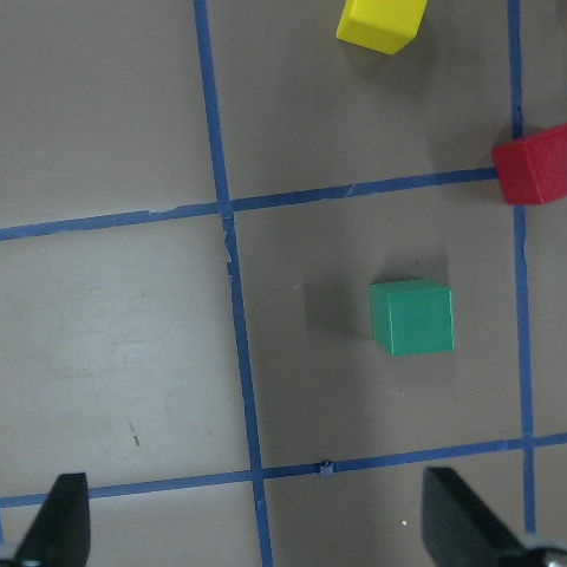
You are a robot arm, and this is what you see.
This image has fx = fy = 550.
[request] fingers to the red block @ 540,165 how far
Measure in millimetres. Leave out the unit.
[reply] 360
